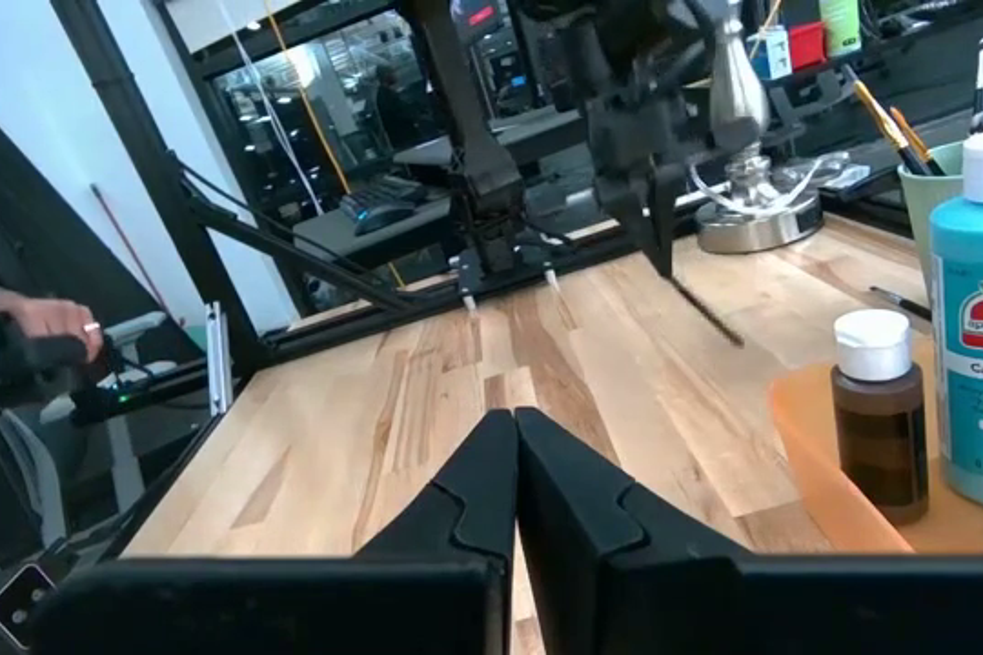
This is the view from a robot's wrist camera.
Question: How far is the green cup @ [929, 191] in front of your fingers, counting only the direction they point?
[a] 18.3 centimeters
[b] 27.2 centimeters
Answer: b

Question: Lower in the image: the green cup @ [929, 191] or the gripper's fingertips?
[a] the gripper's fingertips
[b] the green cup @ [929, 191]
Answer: a

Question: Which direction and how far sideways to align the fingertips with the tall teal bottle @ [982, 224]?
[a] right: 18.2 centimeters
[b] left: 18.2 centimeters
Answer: a

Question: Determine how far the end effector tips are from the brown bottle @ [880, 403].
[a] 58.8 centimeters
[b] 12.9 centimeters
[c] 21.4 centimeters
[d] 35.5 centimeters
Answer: c

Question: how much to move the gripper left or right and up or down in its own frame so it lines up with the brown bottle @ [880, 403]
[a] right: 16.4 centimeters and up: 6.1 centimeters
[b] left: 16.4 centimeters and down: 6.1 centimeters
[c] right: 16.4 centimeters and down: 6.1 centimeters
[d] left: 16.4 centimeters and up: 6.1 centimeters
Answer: c

